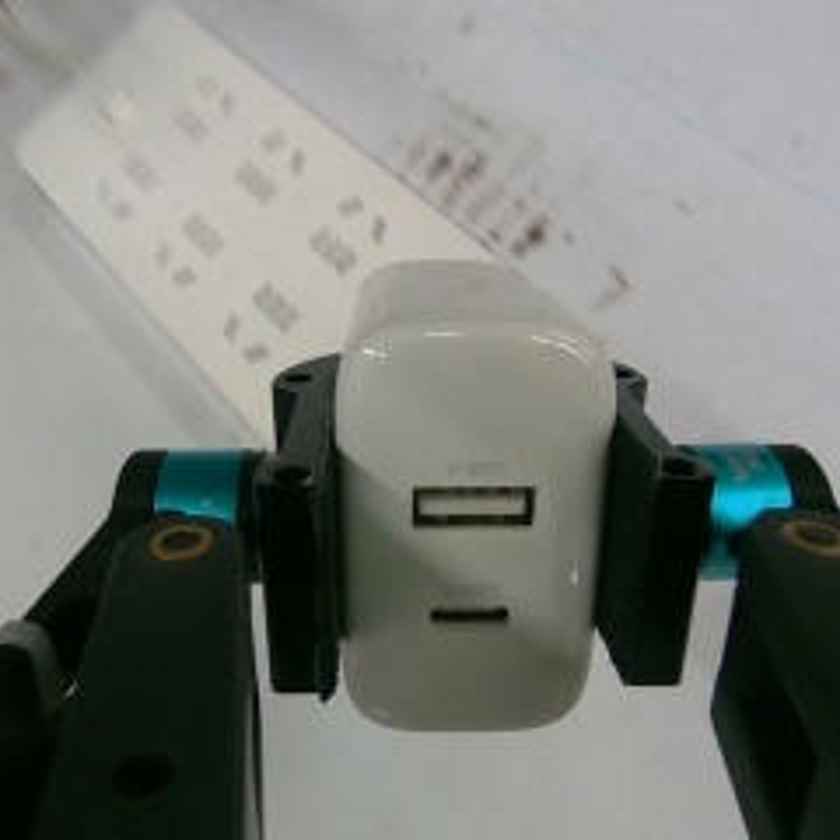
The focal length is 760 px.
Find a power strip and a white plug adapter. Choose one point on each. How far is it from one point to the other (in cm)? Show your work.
Power strip: pixel (239, 218), depth ~ 25.2 cm
White plug adapter: pixel (474, 376), depth ~ 8.8 cm
Gap across the image ~ 8.4 cm
Depth gap = 25.2 - 8.8 = 16.4 cm
Straight-line distance = sqrt(gap across the image**2 + depth gap**2) = sqrt(8.4**2 + 16.4**2) = 18.4 cm
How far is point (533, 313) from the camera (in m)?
0.09
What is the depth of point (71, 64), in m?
0.34
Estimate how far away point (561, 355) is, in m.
0.09
